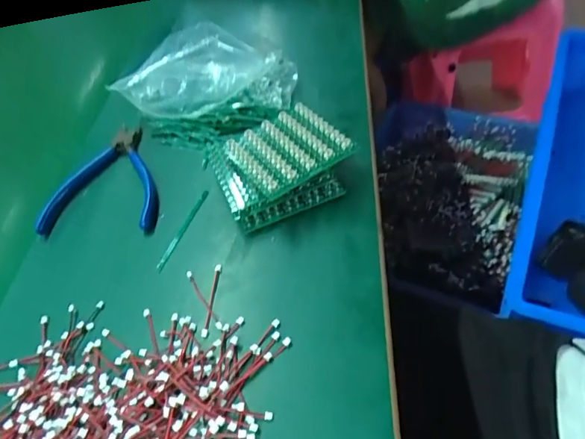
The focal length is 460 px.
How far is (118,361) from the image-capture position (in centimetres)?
30.9

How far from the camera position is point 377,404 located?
0.908ft

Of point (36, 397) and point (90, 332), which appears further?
point (90, 332)

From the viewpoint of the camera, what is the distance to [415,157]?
3.050 feet

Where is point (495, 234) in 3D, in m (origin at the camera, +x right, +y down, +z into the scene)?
(0.384, 0.029, 0.861)

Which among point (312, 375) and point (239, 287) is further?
point (239, 287)

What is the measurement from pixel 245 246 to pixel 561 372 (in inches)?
12.26

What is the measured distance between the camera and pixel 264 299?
32.6 centimetres

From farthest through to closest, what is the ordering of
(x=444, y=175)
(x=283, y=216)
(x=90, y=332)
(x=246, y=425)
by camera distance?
(x=444, y=175) → (x=283, y=216) → (x=90, y=332) → (x=246, y=425)

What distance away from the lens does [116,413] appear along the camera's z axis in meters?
0.278

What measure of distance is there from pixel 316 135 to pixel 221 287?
0.148 meters

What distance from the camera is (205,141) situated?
1.462 ft

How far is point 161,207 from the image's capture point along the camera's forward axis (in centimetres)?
40.3

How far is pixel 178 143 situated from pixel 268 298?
20.8 centimetres

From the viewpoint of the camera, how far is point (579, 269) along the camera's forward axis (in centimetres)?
72.5

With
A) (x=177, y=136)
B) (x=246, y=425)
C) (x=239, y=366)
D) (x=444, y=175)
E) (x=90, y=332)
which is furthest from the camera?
(x=444, y=175)

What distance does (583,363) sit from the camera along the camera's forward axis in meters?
0.413

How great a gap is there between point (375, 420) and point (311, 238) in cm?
14.3

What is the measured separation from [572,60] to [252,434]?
0.996 metres

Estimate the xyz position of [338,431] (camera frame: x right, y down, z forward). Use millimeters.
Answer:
(27, 126, 270)

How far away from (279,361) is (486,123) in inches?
36.06

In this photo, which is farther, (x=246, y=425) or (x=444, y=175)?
(x=444, y=175)

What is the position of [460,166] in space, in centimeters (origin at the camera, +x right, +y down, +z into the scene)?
(34.1, -10.8, 92.4)
